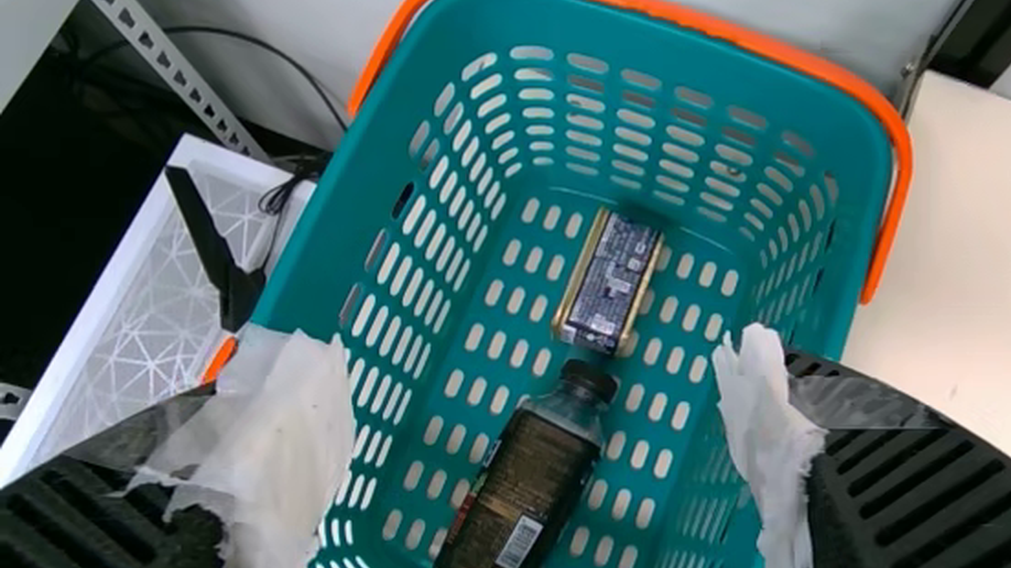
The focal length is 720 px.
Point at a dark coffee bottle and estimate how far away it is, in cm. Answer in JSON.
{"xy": [524, 506], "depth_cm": 44.1}
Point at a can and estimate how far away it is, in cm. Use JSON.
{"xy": [608, 279], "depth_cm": 49.2}
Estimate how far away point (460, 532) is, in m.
0.443
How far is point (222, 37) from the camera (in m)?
0.899
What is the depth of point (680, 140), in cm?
46.8
